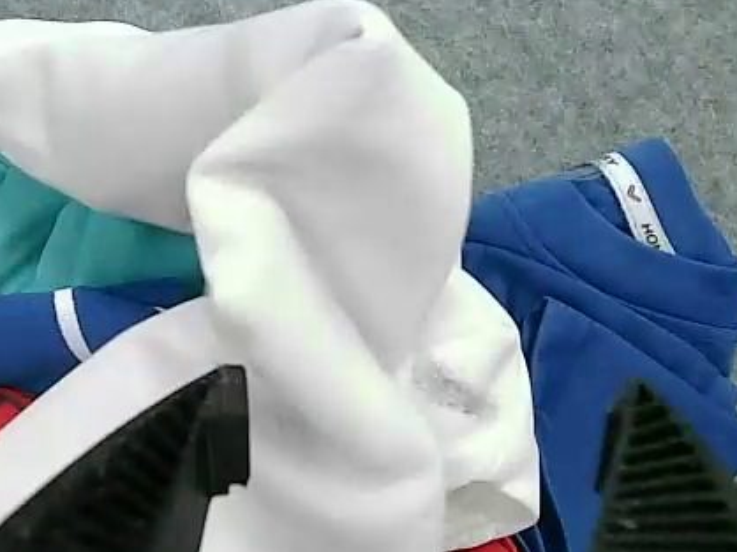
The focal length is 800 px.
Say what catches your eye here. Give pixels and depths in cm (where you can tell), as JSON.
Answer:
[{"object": "blue shirt", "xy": [621, 300], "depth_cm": 25.5}, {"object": "bunched white shirt", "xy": [321, 247]}]

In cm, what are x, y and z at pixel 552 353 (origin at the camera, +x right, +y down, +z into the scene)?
(5.3, 2.2, 24.0)

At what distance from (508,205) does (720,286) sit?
72 millimetres

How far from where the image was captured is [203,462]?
11.1 centimetres

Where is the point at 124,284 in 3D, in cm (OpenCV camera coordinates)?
(-6.2, 0.2, 20.0)

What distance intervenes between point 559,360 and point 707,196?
0.344ft

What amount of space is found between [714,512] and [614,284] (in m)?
0.165

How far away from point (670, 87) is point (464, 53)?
0.080 meters

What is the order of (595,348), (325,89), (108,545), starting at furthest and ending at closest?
1. (595,348)
2. (325,89)
3. (108,545)

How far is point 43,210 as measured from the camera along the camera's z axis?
20.8 centimetres

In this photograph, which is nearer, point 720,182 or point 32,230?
point 32,230

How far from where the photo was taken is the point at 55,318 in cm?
18.3

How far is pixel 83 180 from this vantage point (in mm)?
182

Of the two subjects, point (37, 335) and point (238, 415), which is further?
point (37, 335)

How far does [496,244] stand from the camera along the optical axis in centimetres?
24.4

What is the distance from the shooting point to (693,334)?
0.260 metres

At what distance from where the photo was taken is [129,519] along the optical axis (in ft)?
0.302

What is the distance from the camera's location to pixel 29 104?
179 mm
